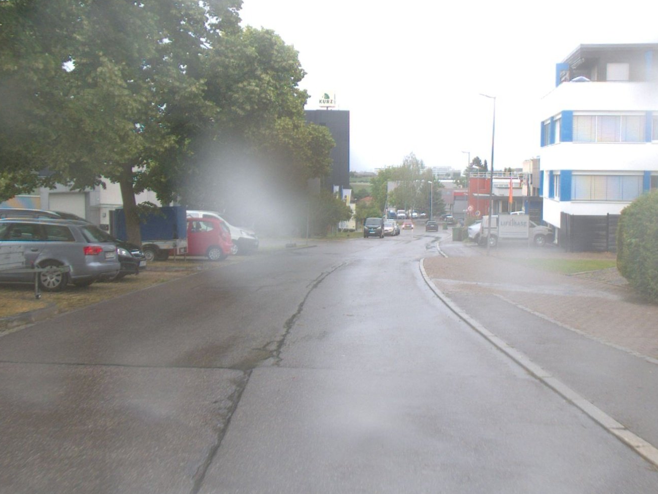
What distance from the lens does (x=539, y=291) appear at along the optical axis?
18.3 m

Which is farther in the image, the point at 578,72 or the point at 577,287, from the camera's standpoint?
the point at 578,72

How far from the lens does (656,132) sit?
52.5m

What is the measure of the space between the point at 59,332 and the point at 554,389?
6851 millimetres

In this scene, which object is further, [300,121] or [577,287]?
[300,121]

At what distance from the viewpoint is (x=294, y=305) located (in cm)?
1532

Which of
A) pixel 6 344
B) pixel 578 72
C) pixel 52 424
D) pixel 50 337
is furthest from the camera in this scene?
pixel 578 72

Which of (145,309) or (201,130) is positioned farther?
(201,130)

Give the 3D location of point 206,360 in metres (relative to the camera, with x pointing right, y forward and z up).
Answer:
(-1.37, 9.30, -1.21)

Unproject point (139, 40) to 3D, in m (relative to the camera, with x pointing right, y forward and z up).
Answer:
(-3.21, 13.92, 3.34)

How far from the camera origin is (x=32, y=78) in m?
9.89

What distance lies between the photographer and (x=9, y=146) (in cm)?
1299

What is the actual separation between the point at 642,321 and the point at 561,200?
34.0m

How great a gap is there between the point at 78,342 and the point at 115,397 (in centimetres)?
342

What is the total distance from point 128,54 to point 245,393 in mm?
7492

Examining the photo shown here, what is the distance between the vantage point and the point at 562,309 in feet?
49.4

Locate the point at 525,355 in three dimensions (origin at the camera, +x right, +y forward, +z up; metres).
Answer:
(2.41, 9.91, -1.27)

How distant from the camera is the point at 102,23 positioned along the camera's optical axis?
12923 mm

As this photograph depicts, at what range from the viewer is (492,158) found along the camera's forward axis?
37949 millimetres

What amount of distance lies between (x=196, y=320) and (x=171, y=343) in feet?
8.02

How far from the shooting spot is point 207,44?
24.7 meters

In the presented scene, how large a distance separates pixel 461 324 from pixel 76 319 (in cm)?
619

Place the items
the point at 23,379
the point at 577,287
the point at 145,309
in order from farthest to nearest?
the point at 577,287, the point at 145,309, the point at 23,379
